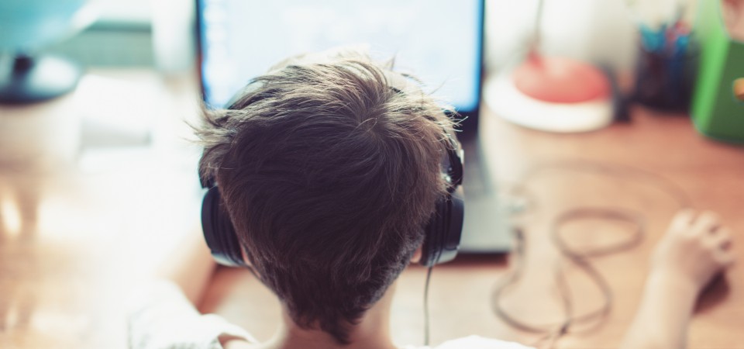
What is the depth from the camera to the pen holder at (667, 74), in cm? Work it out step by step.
Edges: (667, 48), (658, 111)
Real size across the view: about 9.9 cm
Size in the image = sqrt((667 - 658)^2 + (111 - 48)^2) = 64 px
Focal length: about 750 px
Distance from the camera = focal length * real size / size in the image = 750 * 9.9 / 64 = 116.0 cm
